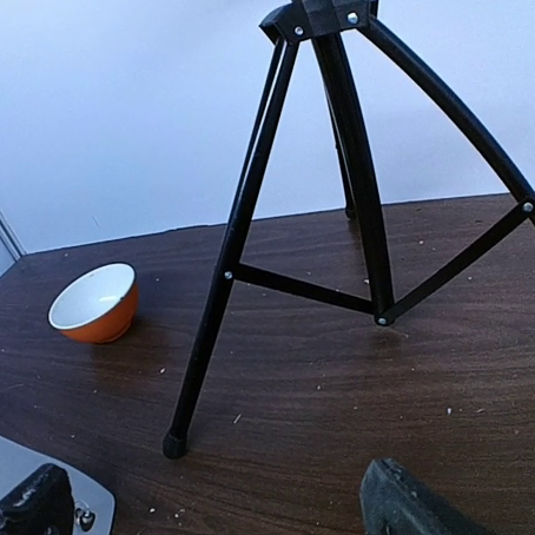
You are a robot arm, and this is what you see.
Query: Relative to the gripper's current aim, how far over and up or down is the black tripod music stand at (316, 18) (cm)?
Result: Right: 5.6 centimeters and up: 14.3 centimeters
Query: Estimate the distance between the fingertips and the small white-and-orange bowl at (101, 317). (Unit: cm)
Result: 34.1 centimeters
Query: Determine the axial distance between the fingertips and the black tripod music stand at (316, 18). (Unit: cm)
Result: 16.1 centimeters
